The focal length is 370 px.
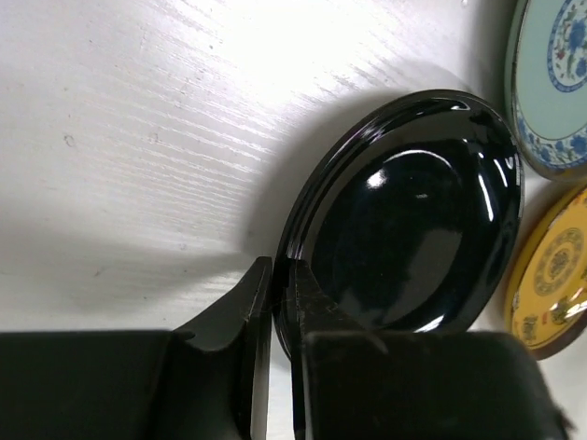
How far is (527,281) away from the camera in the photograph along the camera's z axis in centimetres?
25.5

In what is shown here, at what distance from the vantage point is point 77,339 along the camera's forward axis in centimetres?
3.3

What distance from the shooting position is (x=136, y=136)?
0.118 m

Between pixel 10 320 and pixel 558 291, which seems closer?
pixel 10 320

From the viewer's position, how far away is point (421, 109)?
0.155 m

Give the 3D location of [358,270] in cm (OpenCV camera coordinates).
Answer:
(3.1, 2.4, 17.4)

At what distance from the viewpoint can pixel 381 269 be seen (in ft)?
0.590

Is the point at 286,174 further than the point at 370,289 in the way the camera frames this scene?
No

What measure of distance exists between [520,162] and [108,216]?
0.636 ft

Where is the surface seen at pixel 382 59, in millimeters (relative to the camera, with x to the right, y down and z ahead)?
(36, -65, 148)

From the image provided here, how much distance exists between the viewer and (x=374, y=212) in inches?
6.56

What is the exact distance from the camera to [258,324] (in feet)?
0.272

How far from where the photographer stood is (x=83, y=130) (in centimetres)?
11.1

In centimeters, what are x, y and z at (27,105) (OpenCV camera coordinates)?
(-7.6, -3.2, 10.4)

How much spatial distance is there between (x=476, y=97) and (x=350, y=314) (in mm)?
117

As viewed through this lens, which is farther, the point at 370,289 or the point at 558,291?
the point at 558,291

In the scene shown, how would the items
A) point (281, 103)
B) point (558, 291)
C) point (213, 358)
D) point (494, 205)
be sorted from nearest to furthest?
1. point (213, 358)
2. point (281, 103)
3. point (494, 205)
4. point (558, 291)

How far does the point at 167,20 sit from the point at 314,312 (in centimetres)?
9.7

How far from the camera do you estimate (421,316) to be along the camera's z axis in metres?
0.202

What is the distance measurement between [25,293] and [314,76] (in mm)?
126

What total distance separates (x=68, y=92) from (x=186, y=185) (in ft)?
0.145

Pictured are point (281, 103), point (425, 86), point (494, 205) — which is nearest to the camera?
point (281, 103)

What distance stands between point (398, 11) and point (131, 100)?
10.7 cm
